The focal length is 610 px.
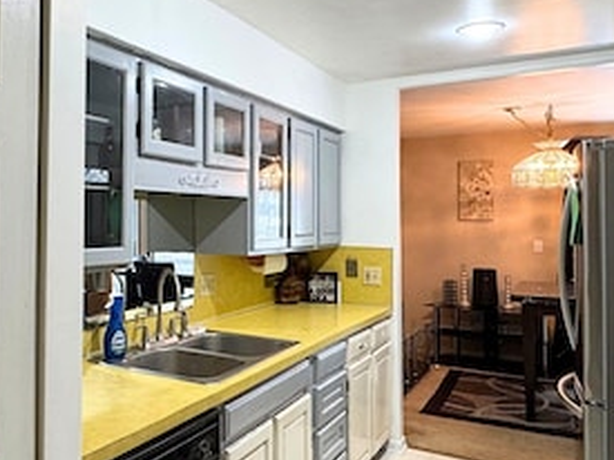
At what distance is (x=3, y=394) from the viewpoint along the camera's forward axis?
1.04 metres

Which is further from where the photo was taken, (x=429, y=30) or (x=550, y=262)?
(x=550, y=262)

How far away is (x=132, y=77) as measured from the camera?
193 cm

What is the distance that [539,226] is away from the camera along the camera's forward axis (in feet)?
21.9

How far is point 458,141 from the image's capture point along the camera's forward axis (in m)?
6.88

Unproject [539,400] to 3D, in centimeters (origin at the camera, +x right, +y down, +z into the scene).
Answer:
(167, 130, 532)

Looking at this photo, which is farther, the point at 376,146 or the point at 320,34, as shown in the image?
the point at 376,146

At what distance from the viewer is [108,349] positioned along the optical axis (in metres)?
2.20

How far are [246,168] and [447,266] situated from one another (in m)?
4.51

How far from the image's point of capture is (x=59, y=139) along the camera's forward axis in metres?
1.17

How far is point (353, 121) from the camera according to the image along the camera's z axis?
4.14 meters

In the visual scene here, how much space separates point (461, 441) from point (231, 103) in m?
2.83

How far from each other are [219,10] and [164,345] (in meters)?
1.44

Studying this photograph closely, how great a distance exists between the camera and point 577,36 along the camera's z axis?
3287mm

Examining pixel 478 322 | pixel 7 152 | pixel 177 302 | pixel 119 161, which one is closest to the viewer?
pixel 7 152

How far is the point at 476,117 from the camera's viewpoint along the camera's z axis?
579 cm

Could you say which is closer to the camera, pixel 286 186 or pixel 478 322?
pixel 286 186

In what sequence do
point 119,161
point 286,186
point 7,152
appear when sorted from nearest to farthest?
point 7,152 → point 119,161 → point 286,186

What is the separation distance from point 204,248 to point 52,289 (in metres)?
1.71

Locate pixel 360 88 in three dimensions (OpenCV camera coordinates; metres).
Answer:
(0.29, -0.92, 4.12)

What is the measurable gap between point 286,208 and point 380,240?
1004 millimetres

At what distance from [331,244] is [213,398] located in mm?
2195

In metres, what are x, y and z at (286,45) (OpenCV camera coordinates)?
(-0.13, -0.94, 3.17)
